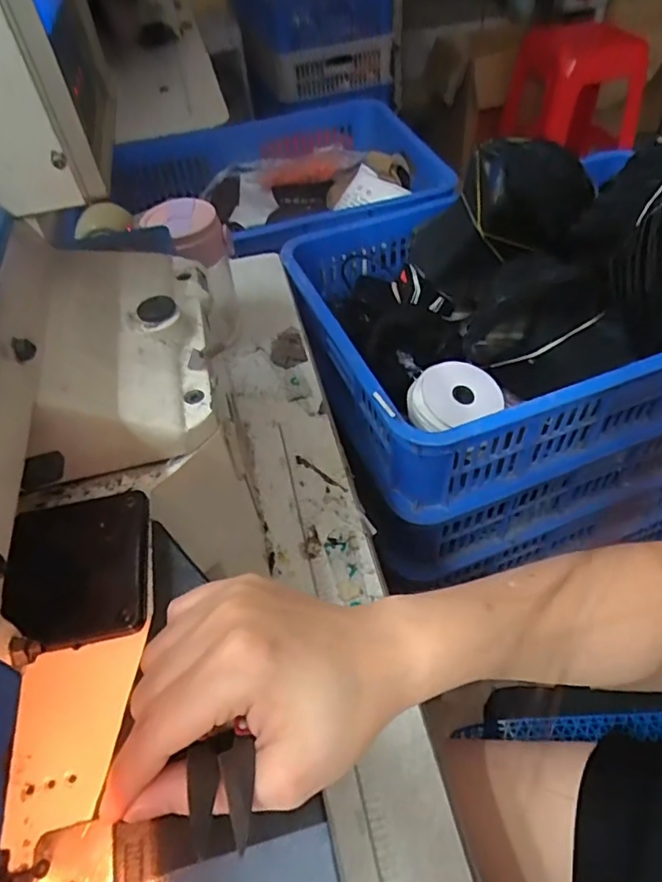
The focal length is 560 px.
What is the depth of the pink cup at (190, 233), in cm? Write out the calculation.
Opposite edges: (156, 205), (229, 258)
Physical size ≈ 9.2 cm
Apparent size = √((229 - 156)² + (258 - 205)²) = 90 px
Distance = focal length · physical size / apparent size = 560 · 9.2 / 90 = 57.2 cm
